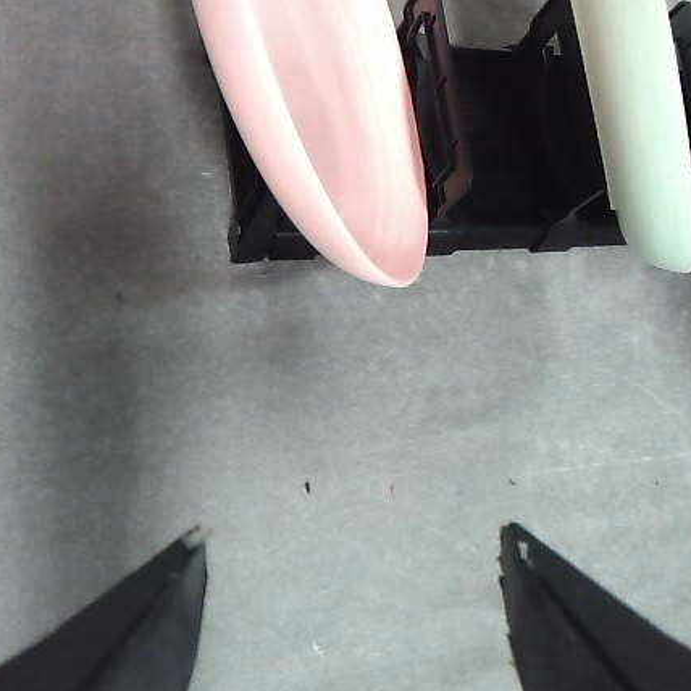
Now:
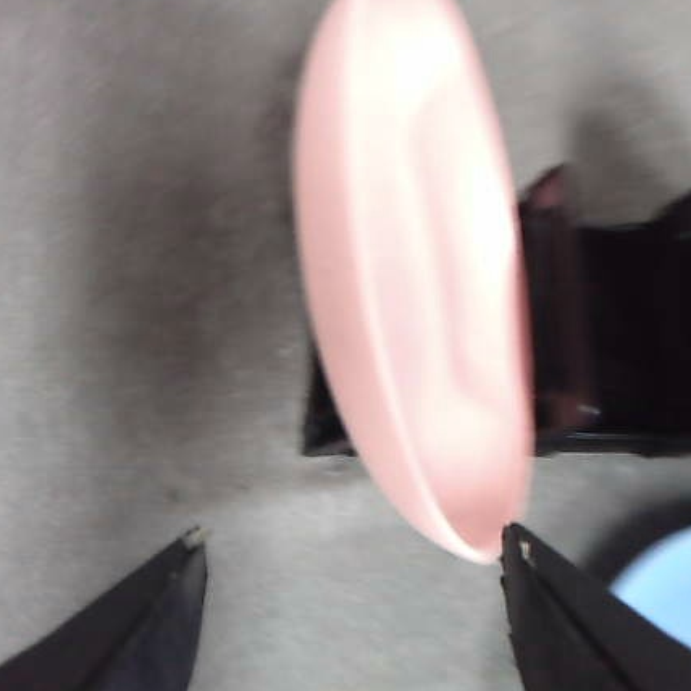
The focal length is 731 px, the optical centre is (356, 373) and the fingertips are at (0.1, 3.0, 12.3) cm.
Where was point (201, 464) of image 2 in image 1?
[141, 272]
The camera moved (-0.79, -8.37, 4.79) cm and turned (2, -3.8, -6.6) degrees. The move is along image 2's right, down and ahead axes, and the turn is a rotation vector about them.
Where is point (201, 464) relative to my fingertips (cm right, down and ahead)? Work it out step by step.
In image 1: (141, 272)
Lens distortion: small
Without the rotation = (141, 272) rotated by (-2, 3.8, 6.6) degrees = (205, 279)
Disparity in y = 279 - 464 = -185 px
Pixels from centre = 279 - 373 = -94 px
Depth = (focal length · move down - pixels from centre · move ahead) / disparity = (731 · (-8.37) - (-94) · 4.79) / (-185) = (-6118.47 - (-450.26)) / (-185) = -5668.21 / (-185) = 30.6 cm
Right of the camera = (x - centre x) · depth / focal length = (201 - 356) · 30.6 / 731 = -6.5 cm
Down from the camera = (y - centre y) · depth / focal length = (464 - 373) · 30.6 / 731 = 3.8 cm
From the fingertips = (right, down, depth) - fingertips = (-6.5, 3.8, 30.6) - (0.1, 3.0, 12.3) = (-6.6, 0.8, 18.3) cm
Between the fingers? no
